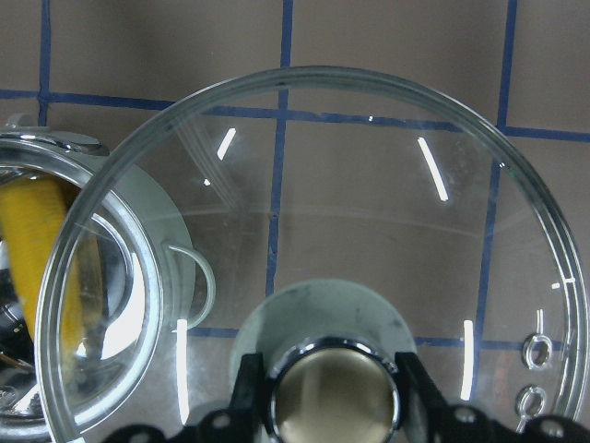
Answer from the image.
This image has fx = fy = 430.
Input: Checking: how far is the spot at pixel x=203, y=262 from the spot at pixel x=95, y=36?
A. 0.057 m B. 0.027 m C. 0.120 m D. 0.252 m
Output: D. 0.252 m
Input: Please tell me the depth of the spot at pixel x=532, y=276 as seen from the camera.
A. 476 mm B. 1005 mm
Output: A. 476 mm
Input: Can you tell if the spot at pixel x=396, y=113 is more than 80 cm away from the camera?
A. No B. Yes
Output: A. No
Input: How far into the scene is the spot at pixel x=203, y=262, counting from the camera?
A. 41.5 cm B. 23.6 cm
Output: A. 41.5 cm
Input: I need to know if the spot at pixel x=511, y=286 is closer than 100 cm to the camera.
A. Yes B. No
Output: A. Yes
